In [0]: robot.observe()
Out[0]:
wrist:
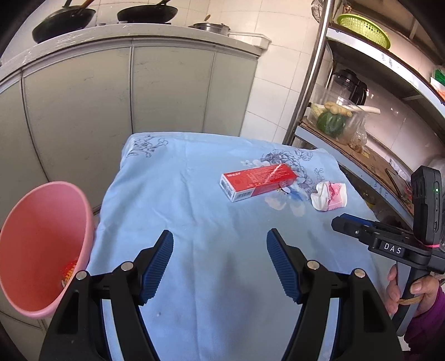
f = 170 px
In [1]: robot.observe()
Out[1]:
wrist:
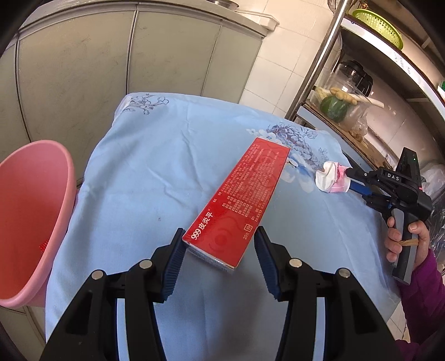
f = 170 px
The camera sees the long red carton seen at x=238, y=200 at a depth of 5.0 inches.
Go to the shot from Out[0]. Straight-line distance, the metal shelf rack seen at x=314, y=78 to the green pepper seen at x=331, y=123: 6.3 inches.
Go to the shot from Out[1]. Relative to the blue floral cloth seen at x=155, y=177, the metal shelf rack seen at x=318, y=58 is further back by 7.3 inches.
